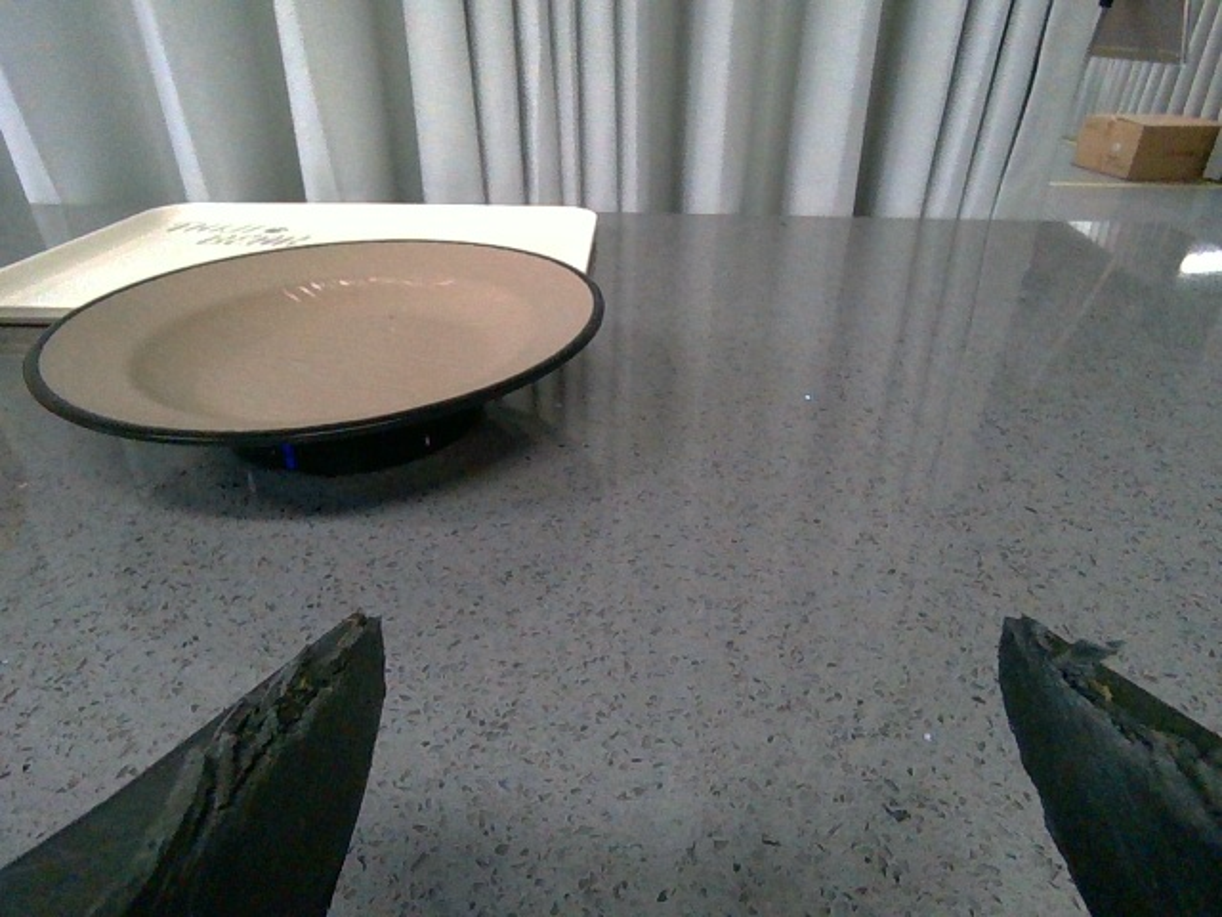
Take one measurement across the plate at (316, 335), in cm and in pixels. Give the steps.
Actual span ≈ 20.8 cm
Edges: (25, 369), (580, 349)
Span in the image = √((580 - 25)² + (369 - 349)²) = 555 px
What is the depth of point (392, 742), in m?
0.194
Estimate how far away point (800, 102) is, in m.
0.684
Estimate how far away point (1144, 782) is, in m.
0.075
